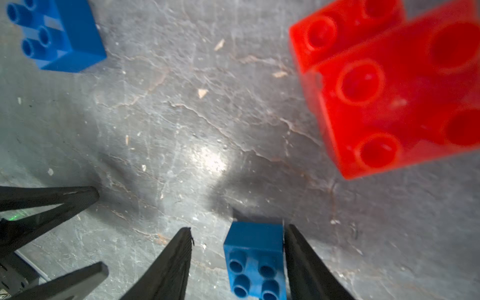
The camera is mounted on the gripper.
How do I reposition the tool tip sideways and up or down so it's aimed at the blue brick at (254, 241)? [cm]

0.9 cm right and 0.3 cm up to line up with the blue brick at (254, 241).

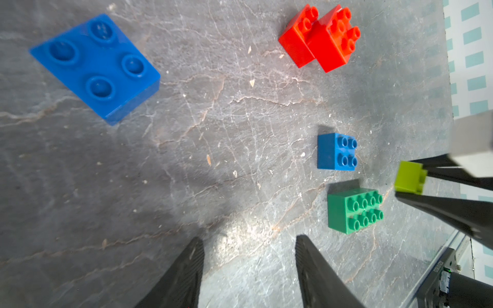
How do I reposition the tool tip sideways and up or down so it's aimed at the blue brick at (91, 57)? [cm]

6.5 cm left and 8.8 cm up to line up with the blue brick at (91, 57).

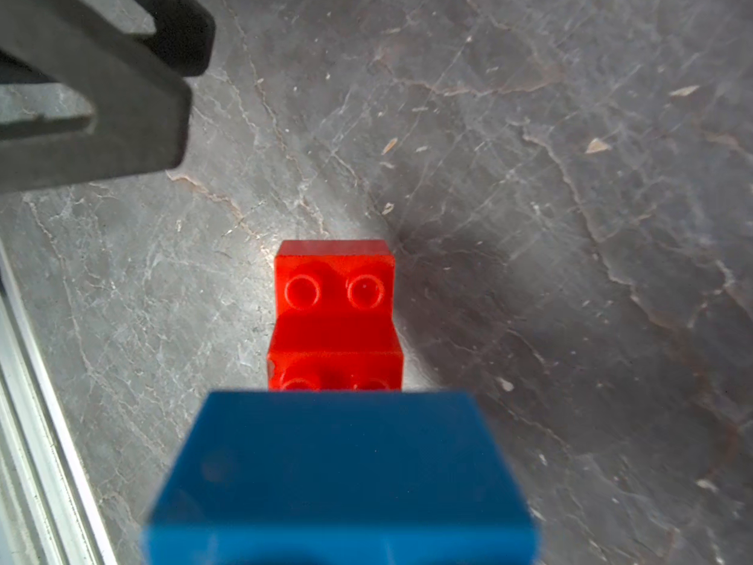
How do I reposition the tool tip sideways and up or down so it's aimed at the blue brick? [cm]

0.7 cm right and 4.0 cm up to line up with the blue brick.

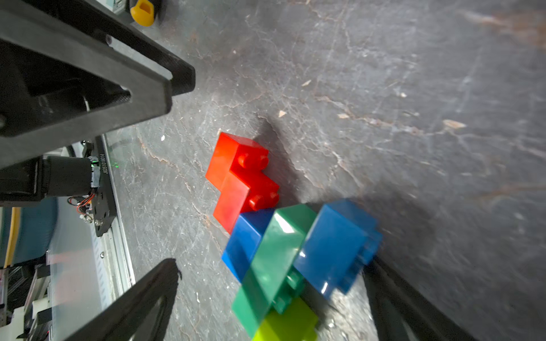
How do I reposition the tool tip sideways and up or down so it's aimed at the blue brick at (342, 243)? [cm]

2.9 cm right and 2.7 cm up to line up with the blue brick at (342, 243).

